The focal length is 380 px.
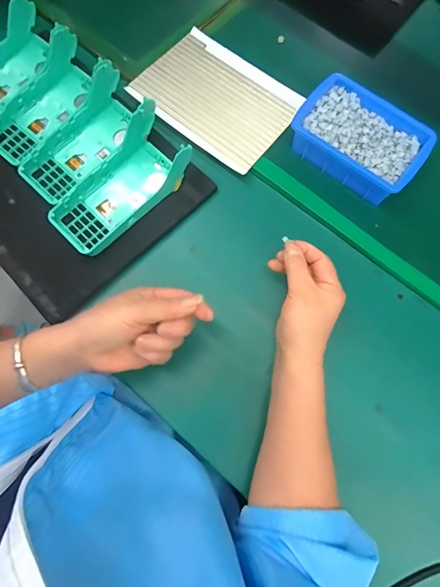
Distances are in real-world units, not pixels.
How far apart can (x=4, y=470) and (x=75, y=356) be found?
0.122 meters

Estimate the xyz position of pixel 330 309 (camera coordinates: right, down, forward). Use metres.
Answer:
(0.108, 0.015, 0.367)

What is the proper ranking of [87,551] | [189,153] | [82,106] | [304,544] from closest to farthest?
1. [87,551]
2. [304,544]
3. [189,153]
4. [82,106]

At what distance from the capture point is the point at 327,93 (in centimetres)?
43.2

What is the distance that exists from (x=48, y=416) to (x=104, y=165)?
0.314 metres

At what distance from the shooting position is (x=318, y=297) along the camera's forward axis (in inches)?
14.31

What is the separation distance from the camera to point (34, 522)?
231mm

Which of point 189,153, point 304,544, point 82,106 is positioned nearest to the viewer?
point 304,544

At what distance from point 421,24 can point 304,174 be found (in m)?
0.299

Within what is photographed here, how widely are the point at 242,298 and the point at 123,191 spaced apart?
0.211 m

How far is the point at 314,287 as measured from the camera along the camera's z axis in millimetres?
364

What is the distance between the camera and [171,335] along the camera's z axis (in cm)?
34.4

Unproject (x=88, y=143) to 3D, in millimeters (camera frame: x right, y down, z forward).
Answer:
(-171, -198, 495)

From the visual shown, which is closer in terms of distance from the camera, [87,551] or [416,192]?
[87,551]

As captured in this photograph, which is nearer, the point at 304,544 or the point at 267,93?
the point at 304,544

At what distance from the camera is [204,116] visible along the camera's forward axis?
0.488 m

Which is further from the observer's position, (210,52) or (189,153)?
(210,52)

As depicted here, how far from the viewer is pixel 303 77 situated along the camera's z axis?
1.702 feet

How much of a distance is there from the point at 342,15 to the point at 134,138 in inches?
14.05

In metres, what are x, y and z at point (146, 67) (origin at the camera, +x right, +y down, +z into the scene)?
(-0.099, -0.307, 0.500)

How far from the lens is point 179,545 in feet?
0.890

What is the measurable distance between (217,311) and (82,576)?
0.340m

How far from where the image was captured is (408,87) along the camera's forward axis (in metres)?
0.503
